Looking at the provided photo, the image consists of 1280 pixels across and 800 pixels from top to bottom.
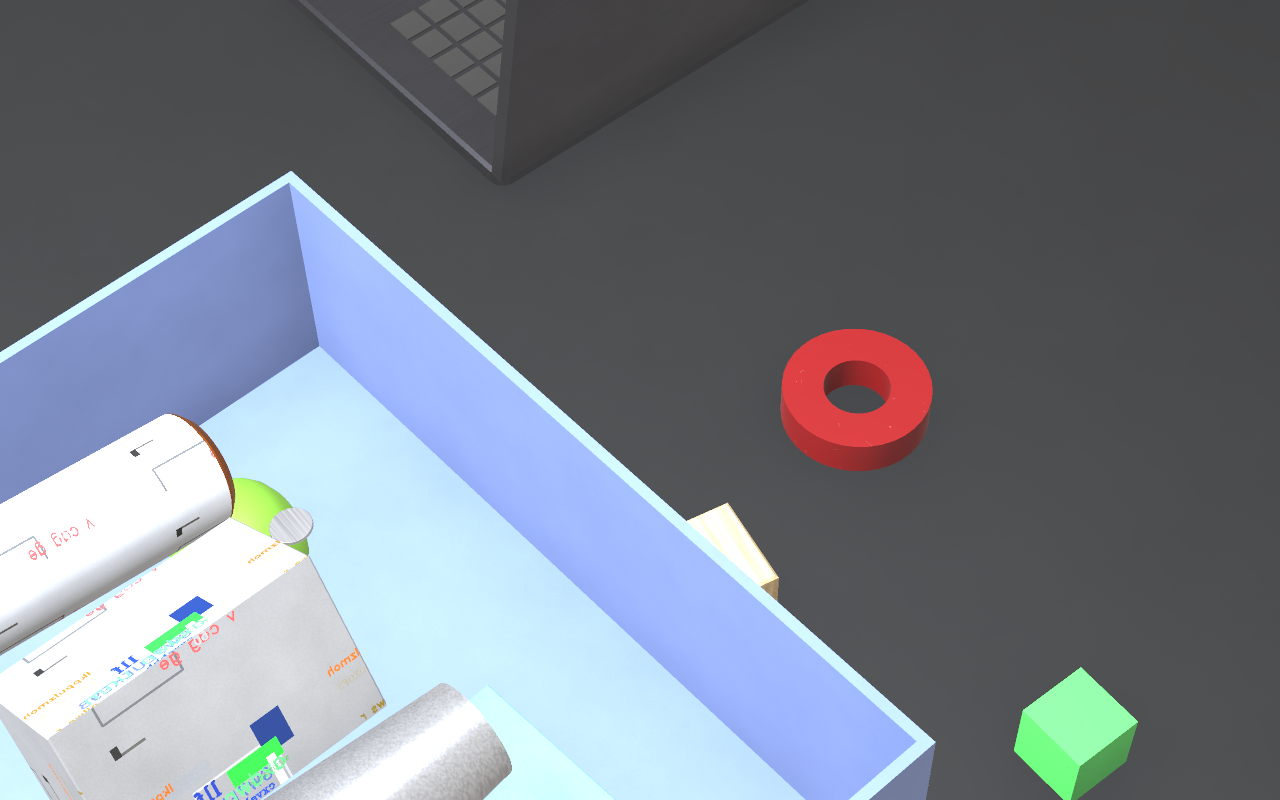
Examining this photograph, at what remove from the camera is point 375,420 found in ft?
3.75

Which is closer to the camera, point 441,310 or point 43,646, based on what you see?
point 43,646

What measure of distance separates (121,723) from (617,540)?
231 millimetres

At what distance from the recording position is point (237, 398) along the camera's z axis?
3.779 feet

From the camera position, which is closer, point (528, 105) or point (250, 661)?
point (250, 661)

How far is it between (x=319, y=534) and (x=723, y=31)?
36.5 centimetres

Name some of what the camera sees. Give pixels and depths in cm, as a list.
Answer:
- coin [291,526]: 103.5 cm
- block [1075,735]: 100.0 cm

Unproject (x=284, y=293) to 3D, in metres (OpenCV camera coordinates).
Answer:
(-0.167, -0.050, 1.128)

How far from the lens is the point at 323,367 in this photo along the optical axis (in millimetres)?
1165

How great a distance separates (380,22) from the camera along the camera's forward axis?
4.262 ft

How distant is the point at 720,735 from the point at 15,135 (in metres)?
0.52

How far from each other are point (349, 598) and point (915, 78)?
1.421 feet

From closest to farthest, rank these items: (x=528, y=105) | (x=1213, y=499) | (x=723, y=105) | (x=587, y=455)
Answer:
(x=587, y=455), (x=1213, y=499), (x=528, y=105), (x=723, y=105)

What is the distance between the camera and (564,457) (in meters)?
1.01

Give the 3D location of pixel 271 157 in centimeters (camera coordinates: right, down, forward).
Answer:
(-19.3, -12.7, 125.5)

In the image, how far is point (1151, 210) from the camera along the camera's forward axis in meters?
1.23

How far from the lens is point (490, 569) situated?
3.581 ft

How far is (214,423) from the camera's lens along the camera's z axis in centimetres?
114.4
